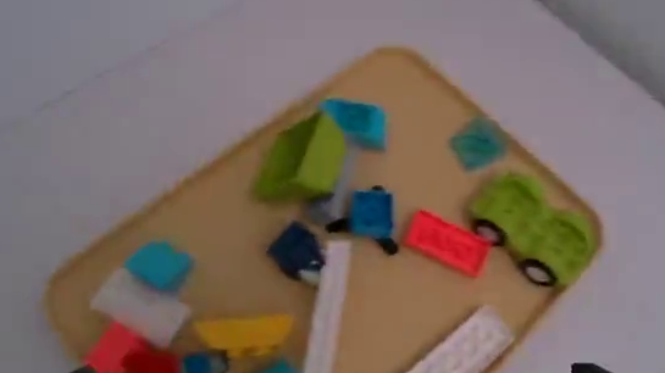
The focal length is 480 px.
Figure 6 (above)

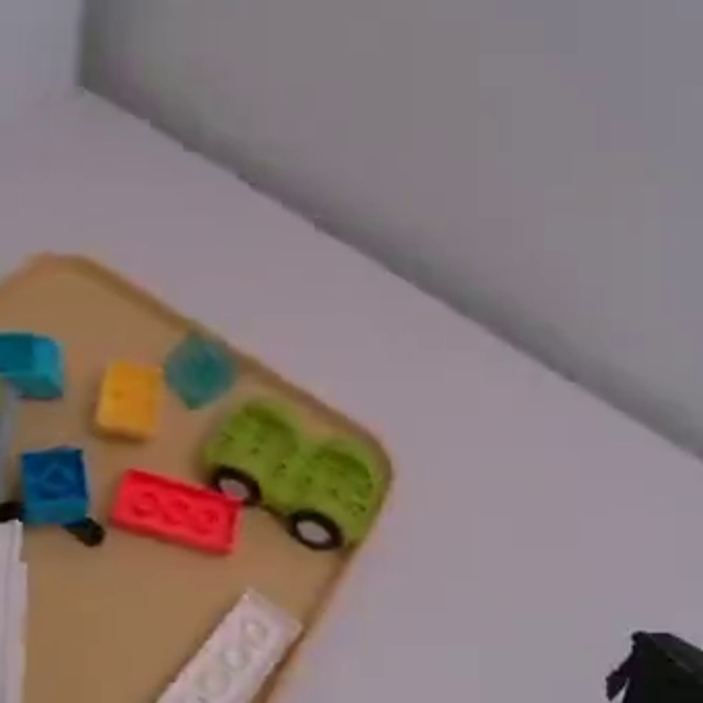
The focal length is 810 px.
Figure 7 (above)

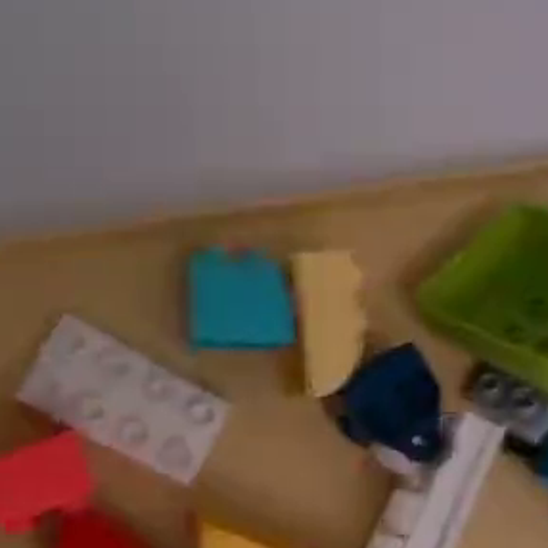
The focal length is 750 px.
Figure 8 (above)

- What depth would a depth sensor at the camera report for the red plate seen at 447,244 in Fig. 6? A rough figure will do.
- 38 cm
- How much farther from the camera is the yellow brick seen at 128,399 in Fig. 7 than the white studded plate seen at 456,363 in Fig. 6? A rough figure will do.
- 11 cm
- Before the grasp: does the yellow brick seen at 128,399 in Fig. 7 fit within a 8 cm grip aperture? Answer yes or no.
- yes
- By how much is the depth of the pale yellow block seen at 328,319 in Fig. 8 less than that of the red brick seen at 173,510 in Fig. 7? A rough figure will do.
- 17 cm
